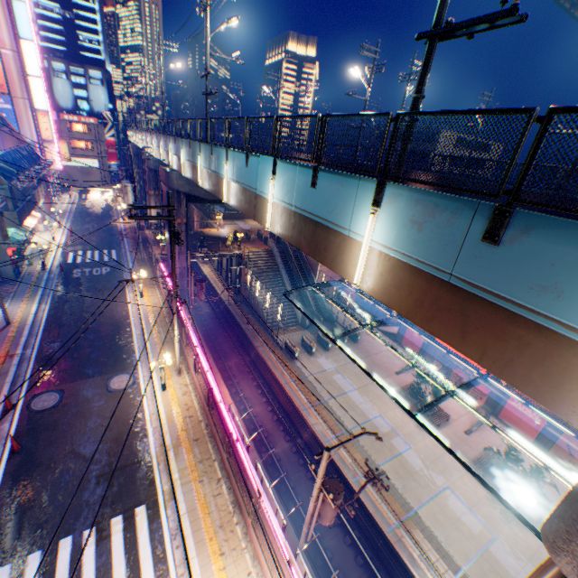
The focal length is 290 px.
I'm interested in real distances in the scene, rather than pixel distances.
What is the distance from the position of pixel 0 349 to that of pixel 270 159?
61.5 ft

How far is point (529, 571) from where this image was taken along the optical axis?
15180 millimetres

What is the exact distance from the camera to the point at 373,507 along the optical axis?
17.1 metres

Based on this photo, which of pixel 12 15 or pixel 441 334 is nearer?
pixel 441 334

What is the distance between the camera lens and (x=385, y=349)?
103ft

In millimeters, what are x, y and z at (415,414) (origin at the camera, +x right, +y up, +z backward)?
(6665, -6570, -15180)

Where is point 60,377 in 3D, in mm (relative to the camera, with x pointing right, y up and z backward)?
(-12224, -4720, -15492)

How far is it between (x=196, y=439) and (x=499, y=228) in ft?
45.1

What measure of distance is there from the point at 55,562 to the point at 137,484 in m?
2.80

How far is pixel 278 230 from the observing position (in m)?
10.5

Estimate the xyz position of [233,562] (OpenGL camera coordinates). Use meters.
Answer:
(-1.81, -8.89, -9.41)

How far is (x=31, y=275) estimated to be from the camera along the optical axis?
80.1ft

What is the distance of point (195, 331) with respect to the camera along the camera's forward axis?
30.2 m

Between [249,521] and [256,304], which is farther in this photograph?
[256,304]

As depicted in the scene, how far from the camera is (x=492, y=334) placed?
185 inches

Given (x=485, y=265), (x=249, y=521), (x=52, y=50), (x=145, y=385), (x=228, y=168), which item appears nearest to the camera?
(x=485, y=265)

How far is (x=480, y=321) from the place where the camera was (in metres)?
4.85

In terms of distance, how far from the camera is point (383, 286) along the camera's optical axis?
6.57 m

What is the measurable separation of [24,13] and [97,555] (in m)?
51.0

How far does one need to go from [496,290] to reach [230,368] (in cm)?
2598

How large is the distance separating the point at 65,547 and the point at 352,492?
14.9m

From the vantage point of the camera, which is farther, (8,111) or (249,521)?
(8,111)

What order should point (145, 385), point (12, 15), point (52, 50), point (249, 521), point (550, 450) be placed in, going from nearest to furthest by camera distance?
point (249, 521) → point (145, 385) → point (550, 450) → point (12, 15) → point (52, 50)
